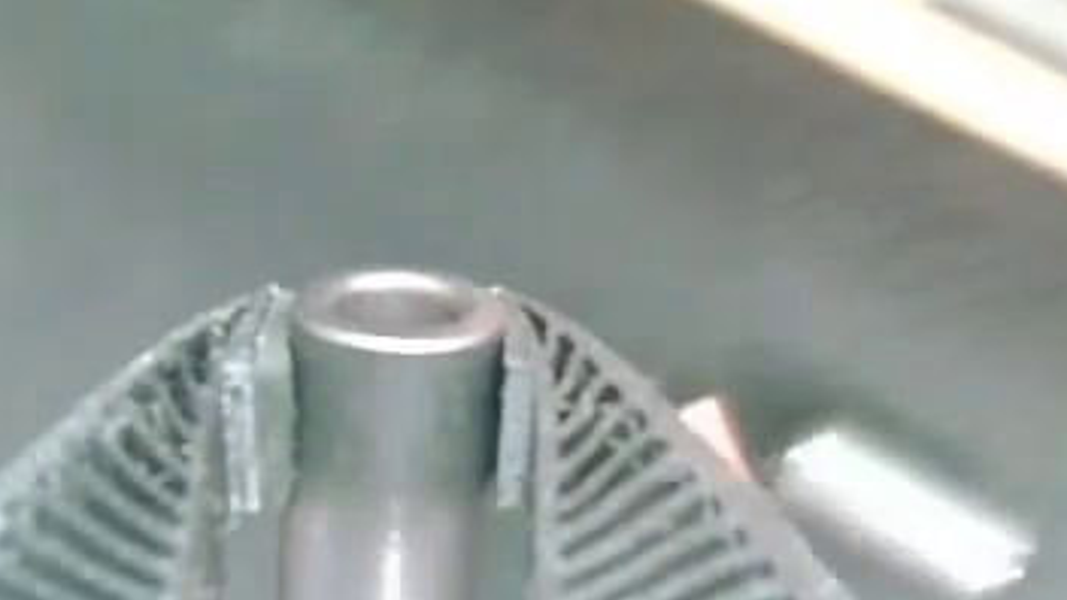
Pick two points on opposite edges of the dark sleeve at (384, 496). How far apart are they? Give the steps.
True size ≈ 1.7 cm
Opposite edges: (291, 491), (485, 502)
Apparent size = √((485 − 291)² + (502 − 491)²) = 194 px
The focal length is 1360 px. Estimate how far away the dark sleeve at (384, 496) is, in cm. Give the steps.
Distance from the camera = focal length × true size / apparent size = 1360 × 1.7 / 194 = 11.9 cm
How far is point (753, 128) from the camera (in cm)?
22.5
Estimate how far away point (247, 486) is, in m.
0.117
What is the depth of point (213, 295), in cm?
24.5
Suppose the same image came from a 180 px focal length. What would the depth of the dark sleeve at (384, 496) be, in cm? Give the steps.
Distance from the camera = focal length × true size / apparent size = 180 × 1.7 / 194 = 1.6 cm
